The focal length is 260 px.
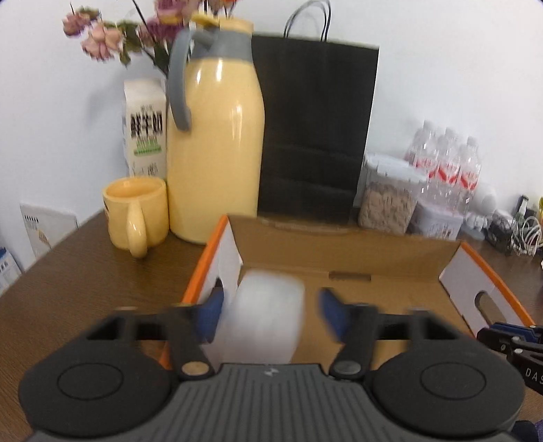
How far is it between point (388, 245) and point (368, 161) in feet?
0.586

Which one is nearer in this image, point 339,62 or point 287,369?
point 287,369

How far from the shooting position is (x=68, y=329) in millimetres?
185

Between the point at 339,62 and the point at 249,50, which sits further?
the point at 339,62

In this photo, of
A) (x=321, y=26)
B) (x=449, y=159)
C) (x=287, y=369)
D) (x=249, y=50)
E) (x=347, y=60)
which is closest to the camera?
(x=287, y=369)

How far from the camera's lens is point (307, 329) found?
240mm

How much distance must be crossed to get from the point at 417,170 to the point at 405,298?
0.266m

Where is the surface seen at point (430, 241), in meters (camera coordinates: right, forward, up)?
(0.209, 0.295, -0.025)

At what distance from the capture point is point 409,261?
0.309 m

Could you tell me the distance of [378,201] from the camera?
1.425 feet

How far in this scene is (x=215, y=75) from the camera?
0.903ft

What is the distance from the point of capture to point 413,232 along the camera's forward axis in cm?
46.2

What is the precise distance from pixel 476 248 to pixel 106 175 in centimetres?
95.1

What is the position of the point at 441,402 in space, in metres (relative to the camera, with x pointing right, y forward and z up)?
(0.039, 0.039, -0.041)

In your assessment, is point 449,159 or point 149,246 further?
point 449,159

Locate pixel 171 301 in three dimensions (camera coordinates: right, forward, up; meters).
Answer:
(-0.105, 0.251, -0.084)

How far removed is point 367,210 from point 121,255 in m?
0.407

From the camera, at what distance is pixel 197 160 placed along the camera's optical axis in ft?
1.012

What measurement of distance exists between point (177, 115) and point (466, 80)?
23.96 inches

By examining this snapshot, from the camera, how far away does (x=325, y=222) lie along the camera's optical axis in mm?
476

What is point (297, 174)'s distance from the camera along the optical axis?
451 mm

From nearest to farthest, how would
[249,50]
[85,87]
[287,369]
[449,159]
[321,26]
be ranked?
[287,369]
[249,50]
[321,26]
[449,159]
[85,87]

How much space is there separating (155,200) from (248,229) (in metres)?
0.134
